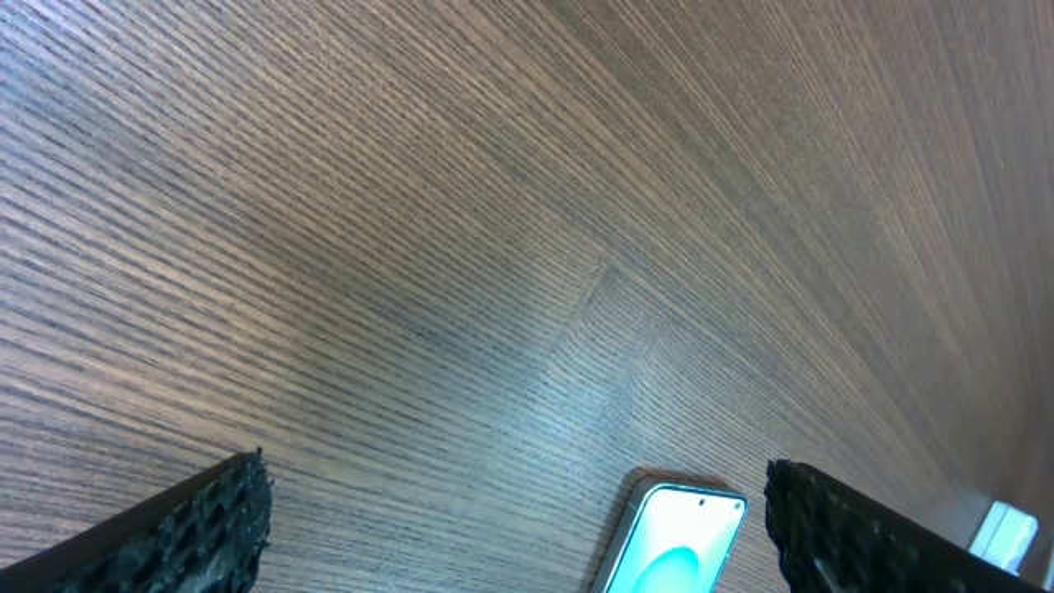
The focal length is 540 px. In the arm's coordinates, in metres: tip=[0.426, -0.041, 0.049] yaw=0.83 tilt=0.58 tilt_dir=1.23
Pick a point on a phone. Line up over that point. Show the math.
Phone: pixel (682, 518)
Where the gripper would land: (405, 372)
Offset right in the image ≈ 0.109 m
Offset up in the image ≈ -0.082 m
Image right, in the arm's axes = (cos(yaw), sin(yaw)) = (cos(0.83), sin(0.83)) = (0.675, 0.738)
Image up, in the arm's axes = (-sin(yaw), cos(yaw)) = (-0.738, 0.675)
Move = offset right · image right + offset up · image up = 0.109 · (0.675, 0.738) + (-0.082) · (-0.738, 0.675) = (0.134, 0.025) m
New position = tip + move = (0.426, -0.041) + (0.134, 0.025) = (0.560, -0.016) m
Distance to move = √(0.134² + 0.025²) = 0.136 m
Lined up already (within 0.02 m)? 0.136 ≥ 0.02, so no
